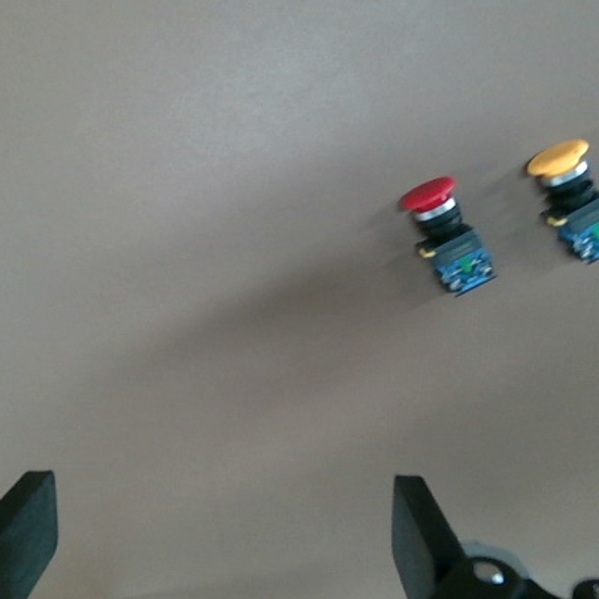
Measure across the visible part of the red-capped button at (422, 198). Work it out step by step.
True span ≈ 3.8 cm
Endpoints: (402, 209), (454, 183)
Span in the image = √((454 − 402)² + (209 − 183)²) = 58 px
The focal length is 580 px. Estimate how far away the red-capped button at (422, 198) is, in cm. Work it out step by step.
Distance = focal length × true span / span in the image = 580 × 3.8 / 58 = 38.0 cm
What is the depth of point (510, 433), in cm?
46.0
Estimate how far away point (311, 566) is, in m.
0.498
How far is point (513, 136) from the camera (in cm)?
40.6
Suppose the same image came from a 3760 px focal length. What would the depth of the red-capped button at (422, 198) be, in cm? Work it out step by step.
Distance = focal length × true span / span in the image = 3760 × 3.8 / 58 = 246.3 cm
